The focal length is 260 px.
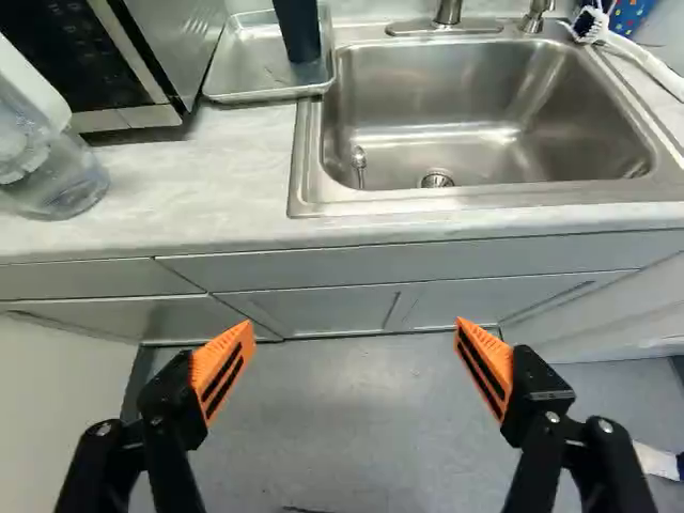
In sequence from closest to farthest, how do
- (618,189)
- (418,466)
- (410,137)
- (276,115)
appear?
(618,189) → (276,115) → (410,137) → (418,466)

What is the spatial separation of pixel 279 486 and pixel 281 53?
1196 millimetres

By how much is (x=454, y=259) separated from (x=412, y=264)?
0.074 metres

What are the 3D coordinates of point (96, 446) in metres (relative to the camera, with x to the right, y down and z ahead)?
(-0.096, 0.067, 0.092)

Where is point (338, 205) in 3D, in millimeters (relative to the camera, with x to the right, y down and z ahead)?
(-20, -91, 373)

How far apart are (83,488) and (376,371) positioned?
951 millimetres

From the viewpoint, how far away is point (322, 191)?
383 millimetres

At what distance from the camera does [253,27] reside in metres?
0.560

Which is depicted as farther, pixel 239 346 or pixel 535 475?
pixel 239 346

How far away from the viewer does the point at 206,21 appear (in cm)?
45.7

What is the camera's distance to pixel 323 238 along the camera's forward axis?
0.374 meters

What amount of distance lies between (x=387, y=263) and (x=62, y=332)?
3.025 ft

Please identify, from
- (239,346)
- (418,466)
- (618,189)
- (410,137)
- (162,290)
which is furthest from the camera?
(418,466)

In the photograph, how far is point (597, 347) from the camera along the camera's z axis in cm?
60.7

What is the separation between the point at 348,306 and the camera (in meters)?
0.664

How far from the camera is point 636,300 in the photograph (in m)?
0.521

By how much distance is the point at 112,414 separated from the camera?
0.867 metres

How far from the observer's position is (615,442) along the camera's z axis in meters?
0.091

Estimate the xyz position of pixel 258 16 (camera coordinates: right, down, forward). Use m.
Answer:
(-0.209, -0.562, 0.553)

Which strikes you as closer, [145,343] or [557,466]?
[557,466]

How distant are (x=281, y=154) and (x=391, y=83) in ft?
1.133

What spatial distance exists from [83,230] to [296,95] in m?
0.407

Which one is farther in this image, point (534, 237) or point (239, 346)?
point (534, 237)
